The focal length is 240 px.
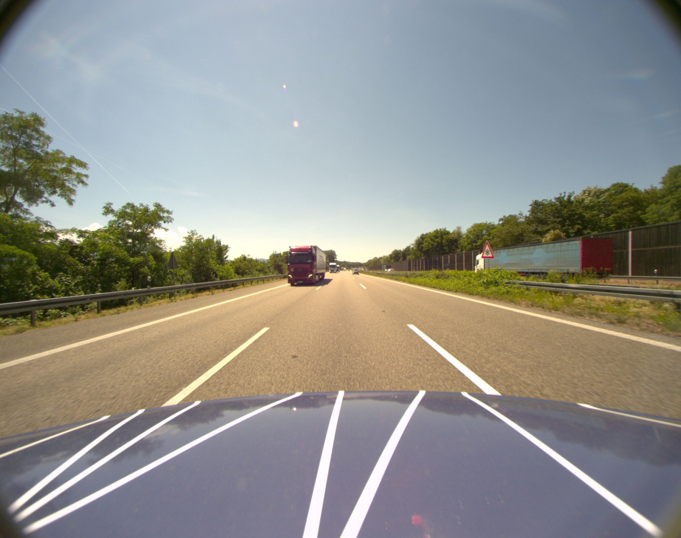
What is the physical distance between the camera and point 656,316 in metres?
6.26

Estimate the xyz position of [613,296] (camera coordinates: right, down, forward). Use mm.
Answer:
(8314, 768, 7305)

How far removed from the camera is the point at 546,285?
9.97 m

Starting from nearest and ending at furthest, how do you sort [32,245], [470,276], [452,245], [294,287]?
[32,245]
[470,276]
[294,287]
[452,245]

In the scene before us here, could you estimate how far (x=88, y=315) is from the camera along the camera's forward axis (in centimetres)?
934

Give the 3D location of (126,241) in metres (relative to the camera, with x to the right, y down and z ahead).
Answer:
(-12.64, -1.76, 14.04)

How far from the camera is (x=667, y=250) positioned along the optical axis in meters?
20.7

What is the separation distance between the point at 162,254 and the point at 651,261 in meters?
41.2

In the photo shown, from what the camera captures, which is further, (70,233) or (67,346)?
(70,233)

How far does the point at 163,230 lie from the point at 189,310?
37.9ft

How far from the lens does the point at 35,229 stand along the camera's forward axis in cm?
1020

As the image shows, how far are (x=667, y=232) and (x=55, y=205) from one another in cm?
4546

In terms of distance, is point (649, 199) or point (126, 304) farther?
point (649, 199)

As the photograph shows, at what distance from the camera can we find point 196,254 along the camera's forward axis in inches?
845

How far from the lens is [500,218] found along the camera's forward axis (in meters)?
79.5

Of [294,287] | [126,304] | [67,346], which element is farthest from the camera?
[294,287]

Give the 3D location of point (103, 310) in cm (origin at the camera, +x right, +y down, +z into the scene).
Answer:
(-1136, 184, 1142)

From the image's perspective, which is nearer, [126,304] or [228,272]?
[126,304]

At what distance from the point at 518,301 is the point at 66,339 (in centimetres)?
1480

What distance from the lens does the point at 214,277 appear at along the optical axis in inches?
843

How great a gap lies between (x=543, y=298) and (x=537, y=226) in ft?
119

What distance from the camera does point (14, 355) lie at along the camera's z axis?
5.14 meters

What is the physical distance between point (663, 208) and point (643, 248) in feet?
94.7
